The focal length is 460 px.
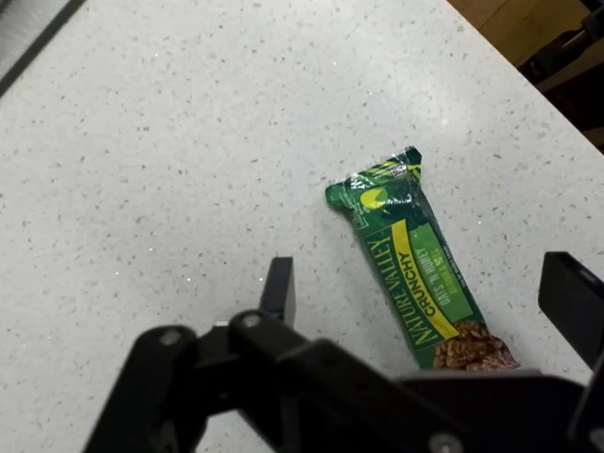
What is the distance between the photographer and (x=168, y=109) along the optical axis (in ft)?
0.87

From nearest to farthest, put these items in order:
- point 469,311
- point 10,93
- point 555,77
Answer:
point 469,311 < point 10,93 < point 555,77

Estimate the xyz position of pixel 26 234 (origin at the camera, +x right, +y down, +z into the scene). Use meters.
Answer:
(-0.161, 0.005, 0.280)

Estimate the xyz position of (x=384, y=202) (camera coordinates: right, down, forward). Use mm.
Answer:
(42, -12, 233)

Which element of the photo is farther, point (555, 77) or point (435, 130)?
point (555, 77)

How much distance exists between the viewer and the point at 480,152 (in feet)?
0.81

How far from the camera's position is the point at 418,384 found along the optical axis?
90 millimetres

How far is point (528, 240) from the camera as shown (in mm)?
246

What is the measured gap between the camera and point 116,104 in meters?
0.27

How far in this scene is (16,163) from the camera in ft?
0.91

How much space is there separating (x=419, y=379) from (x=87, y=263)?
0.780ft

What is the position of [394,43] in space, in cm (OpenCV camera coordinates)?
(5.1, -10.0, 24.7)

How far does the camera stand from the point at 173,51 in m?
0.26

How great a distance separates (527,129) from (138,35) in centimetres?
22.2

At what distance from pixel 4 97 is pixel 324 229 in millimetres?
199

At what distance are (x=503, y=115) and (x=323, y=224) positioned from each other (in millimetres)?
116

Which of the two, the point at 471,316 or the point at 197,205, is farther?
the point at 197,205

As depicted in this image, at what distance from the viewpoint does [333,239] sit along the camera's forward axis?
259 millimetres

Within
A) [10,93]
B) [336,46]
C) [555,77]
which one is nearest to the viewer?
[336,46]

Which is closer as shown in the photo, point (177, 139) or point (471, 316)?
point (471, 316)

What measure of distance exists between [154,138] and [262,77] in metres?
0.07

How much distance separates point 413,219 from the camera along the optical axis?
0.753 ft

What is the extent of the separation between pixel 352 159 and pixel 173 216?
108 mm
